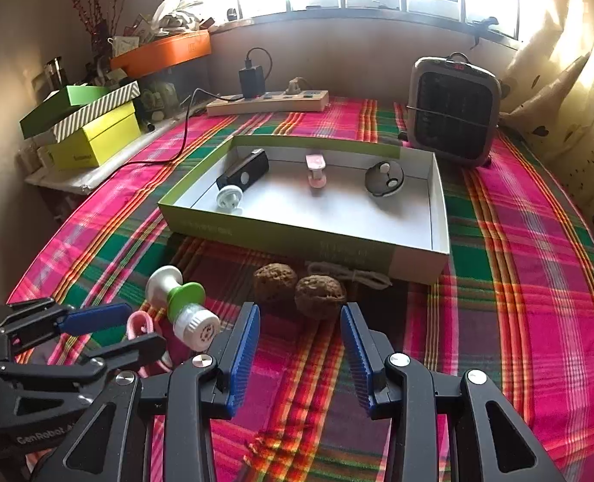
Work out whether the spot at pixel column 306, row 120 or the spot at pixel column 269, row 409 is the more distant one.
[A] the spot at pixel column 269, row 409
[B] the spot at pixel column 306, row 120
B
Give the depth of the spot at pixel column 376, row 448 relative to the camera.
[A] 10.6 cm
[B] 19.3 cm
A
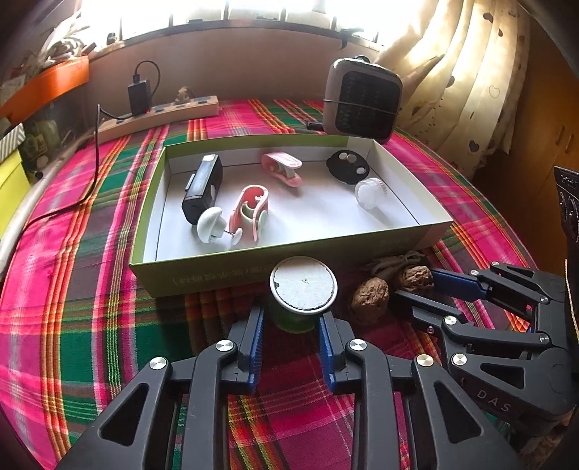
Work out whether the spot at pixel column 236, row 125 or the spot at pixel column 323, row 275 is the more distant one.
[A] the spot at pixel column 323, row 275
[B] the spot at pixel column 236, row 125
B
Give the depth of the spot at pixel column 335, row 321 relative to the camera.
[A] 9.6 cm
[B] 66.5 cm
[C] 18.4 cm
[D] 34.9 cm
A
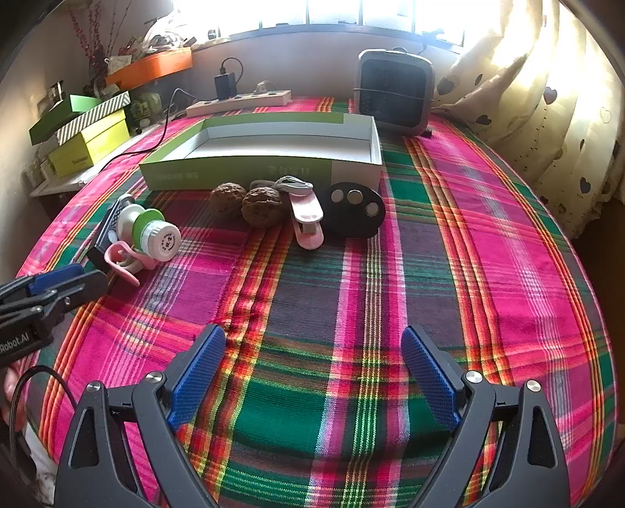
Work out whether the spot at pixel column 270, row 396 or the spot at pixel column 411, row 94 is the more distant one.
[A] the spot at pixel column 411, row 94
[B] the spot at pixel column 270, row 396
A
Give the depth of the spot at pixel column 332, row 88 relative to the camera.
[A] 51.9 cm
[B] 90.4 cm
[C] 29.8 cm
[D] 17.1 cm
A
